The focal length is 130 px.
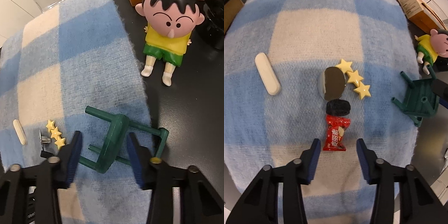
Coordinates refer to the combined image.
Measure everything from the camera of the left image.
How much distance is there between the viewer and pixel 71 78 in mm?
206

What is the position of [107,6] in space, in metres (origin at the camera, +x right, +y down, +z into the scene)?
(-0.005, -0.201, 0.193)

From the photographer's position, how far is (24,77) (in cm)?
24.2

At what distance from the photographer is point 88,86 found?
196 millimetres

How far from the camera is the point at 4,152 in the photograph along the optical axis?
25.5 cm

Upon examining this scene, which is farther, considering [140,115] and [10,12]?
[10,12]

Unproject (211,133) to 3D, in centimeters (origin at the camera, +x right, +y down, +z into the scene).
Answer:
(14.2, 3.4, 14.8)

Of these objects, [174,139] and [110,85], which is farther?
[110,85]

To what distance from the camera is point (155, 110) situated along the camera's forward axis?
0.562ft

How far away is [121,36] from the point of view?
0.185m

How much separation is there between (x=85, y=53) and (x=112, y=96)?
0.088 metres

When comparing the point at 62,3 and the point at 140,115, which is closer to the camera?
the point at 140,115

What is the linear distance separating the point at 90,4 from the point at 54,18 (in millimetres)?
95

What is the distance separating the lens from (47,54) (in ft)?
0.740

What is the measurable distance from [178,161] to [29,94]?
0.292m

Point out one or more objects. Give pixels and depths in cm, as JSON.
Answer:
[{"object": "green toy stool", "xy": [113, 141], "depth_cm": 11.9}, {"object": "dark table", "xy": [210, 116], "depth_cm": 14.9}]

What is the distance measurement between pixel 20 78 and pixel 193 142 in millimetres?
356

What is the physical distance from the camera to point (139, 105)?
0.574 ft
